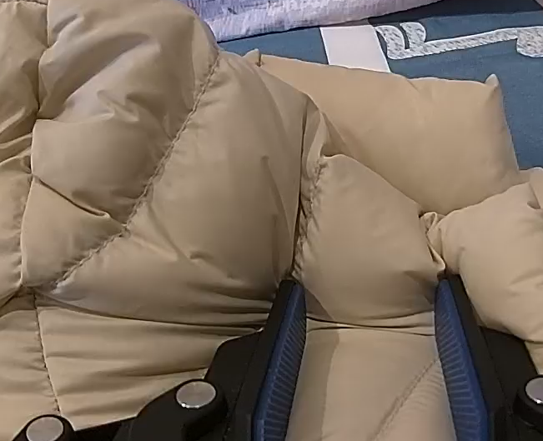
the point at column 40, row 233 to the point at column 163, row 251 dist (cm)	2.6
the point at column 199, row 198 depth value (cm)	10.5
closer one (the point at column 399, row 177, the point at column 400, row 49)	point at column 399, row 177
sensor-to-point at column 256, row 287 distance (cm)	11.2
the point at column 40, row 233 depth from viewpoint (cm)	9.9
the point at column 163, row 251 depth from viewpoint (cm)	10.3
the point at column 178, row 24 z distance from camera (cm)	11.2
